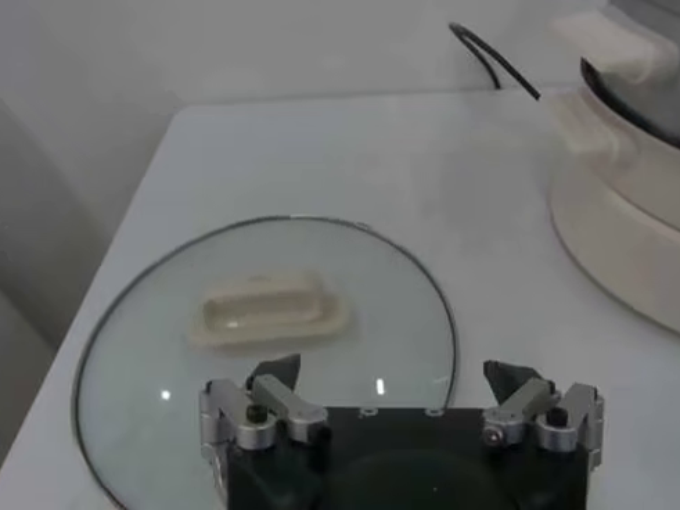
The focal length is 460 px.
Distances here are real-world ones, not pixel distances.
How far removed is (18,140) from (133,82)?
200 mm

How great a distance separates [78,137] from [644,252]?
0.714 meters

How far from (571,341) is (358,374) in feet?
0.563

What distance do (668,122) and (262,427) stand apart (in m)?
0.301

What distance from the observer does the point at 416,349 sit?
345 millimetres

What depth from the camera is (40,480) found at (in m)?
0.303

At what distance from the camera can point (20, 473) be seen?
12.10 inches

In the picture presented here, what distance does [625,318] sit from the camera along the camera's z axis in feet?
1.178

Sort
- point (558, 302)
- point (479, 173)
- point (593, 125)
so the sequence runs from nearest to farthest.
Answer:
point (593, 125)
point (558, 302)
point (479, 173)

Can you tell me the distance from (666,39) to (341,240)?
283mm

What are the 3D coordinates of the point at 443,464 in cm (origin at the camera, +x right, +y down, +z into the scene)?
(3.1, 6.2, 13.3)

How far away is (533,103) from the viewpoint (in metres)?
0.607

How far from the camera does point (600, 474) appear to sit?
0.279 meters

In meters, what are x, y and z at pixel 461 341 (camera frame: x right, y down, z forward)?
(0.097, 0.069, 0.355)

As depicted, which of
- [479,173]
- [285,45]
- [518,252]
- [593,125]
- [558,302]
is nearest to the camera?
[593,125]

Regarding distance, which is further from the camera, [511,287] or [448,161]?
[448,161]

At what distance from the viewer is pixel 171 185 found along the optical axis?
1.687ft

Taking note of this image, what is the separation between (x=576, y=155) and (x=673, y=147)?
58mm

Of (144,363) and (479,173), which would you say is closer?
(144,363)

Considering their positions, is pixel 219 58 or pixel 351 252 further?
pixel 219 58

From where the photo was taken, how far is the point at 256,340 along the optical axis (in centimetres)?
33.0

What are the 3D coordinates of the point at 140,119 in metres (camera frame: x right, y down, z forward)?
(-0.279, -0.189, 0.657)

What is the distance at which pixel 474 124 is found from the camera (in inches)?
22.58
